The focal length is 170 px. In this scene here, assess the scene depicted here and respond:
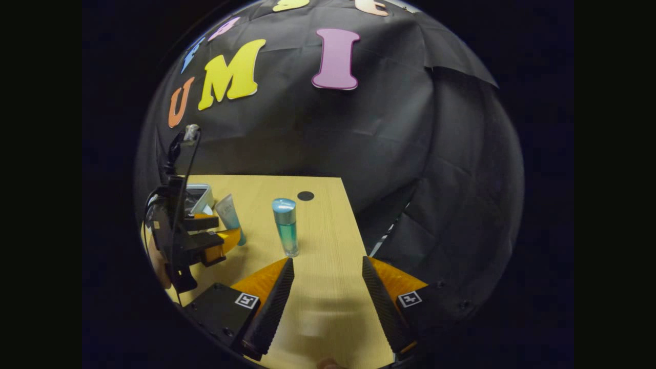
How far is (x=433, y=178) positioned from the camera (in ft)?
2.333

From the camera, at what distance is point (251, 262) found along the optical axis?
348mm

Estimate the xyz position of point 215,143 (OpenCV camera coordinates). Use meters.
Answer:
(-0.496, -0.293, 0.605)

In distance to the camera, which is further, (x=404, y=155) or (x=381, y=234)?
(x=381, y=234)

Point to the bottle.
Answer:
(286, 225)

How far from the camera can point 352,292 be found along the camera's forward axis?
30.9cm

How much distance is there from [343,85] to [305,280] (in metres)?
0.721

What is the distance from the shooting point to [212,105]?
490mm

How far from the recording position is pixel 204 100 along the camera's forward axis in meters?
0.465

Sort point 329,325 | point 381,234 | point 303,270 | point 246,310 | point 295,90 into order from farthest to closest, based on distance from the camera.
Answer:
1. point 381,234
2. point 295,90
3. point 303,270
4. point 329,325
5. point 246,310

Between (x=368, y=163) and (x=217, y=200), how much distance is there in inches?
25.74

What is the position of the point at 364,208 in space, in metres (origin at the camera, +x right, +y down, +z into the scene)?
(0.214, 0.051, 0.890)

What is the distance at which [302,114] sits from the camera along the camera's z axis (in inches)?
22.35

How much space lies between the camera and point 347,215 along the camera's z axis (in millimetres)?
540

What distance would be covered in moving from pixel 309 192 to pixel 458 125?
29.32 inches

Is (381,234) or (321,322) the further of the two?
(381,234)

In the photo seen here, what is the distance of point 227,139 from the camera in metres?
0.603

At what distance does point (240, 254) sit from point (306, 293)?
19.3cm
